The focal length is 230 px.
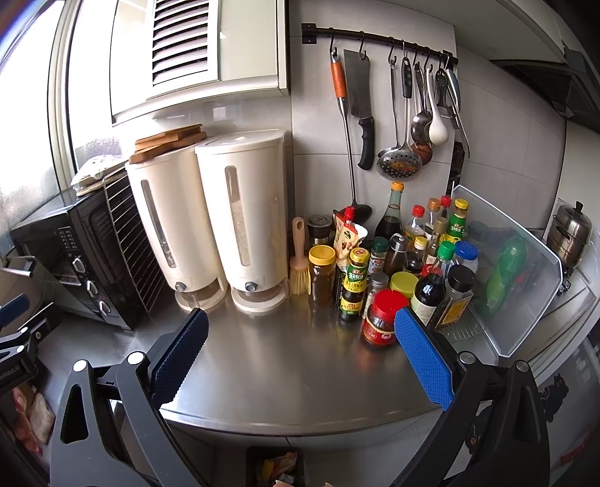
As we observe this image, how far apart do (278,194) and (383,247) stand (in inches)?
10.09

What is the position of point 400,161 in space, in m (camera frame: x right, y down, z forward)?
(0.238, -0.200, 0.476)

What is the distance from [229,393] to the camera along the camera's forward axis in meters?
0.366

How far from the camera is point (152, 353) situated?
0.068m

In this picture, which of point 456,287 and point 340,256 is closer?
point 456,287

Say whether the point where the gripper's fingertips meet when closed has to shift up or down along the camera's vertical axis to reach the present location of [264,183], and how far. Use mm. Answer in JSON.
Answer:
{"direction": "up", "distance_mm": 146}

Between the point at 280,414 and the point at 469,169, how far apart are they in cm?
90.1

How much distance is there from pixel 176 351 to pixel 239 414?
37.2 cm

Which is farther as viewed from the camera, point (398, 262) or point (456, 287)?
point (398, 262)

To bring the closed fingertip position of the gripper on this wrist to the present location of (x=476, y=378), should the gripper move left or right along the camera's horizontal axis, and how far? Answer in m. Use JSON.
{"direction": "right", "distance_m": 0.059}

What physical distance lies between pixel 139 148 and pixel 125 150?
36.1cm

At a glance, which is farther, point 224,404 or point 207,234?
point 207,234

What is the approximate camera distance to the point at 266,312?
1.812 feet

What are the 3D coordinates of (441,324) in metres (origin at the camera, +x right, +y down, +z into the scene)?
(0.313, 0.171, 0.412)

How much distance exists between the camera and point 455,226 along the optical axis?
0.465 meters

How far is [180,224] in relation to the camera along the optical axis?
420 millimetres

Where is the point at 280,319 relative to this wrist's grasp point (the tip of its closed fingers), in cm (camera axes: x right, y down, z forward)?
(-4.4, 13.7, 40.0)

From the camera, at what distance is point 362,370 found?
0.405m

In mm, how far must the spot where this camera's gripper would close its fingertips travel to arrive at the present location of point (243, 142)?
328

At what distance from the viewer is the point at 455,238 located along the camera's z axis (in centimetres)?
47.4

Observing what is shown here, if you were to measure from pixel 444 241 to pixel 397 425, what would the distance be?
1.144 feet

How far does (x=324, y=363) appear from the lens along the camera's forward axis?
42.5 centimetres

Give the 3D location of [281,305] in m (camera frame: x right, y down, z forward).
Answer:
(-0.043, 0.149, 0.569)

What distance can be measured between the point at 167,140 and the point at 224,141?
12.5cm

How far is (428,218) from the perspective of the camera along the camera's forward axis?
53.2cm

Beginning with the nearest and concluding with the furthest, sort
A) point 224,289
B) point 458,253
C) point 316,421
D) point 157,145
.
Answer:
point 316,421
point 157,145
point 458,253
point 224,289

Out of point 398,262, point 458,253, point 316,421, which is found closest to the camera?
point 316,421
